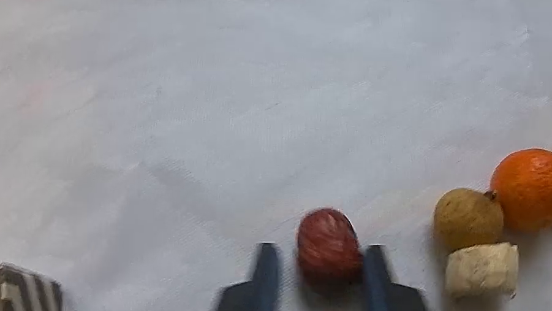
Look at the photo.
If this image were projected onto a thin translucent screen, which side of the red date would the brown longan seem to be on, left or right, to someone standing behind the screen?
Left

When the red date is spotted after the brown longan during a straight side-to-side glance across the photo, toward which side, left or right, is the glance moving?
Left

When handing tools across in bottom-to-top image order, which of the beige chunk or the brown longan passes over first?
The beige chunk

